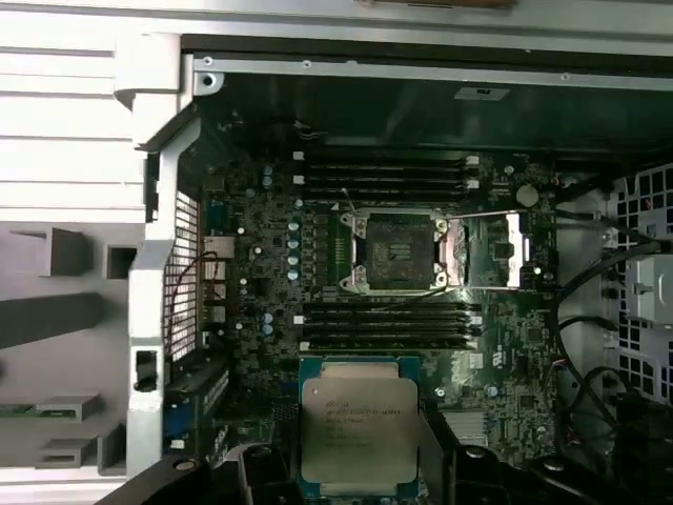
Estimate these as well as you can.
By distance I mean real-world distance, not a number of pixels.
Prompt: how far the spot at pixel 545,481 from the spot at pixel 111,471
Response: around 32.9 cm

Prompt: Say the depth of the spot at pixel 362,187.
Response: around 36.1 cm

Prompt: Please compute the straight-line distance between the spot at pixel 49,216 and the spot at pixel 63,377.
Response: around 14.1 cm

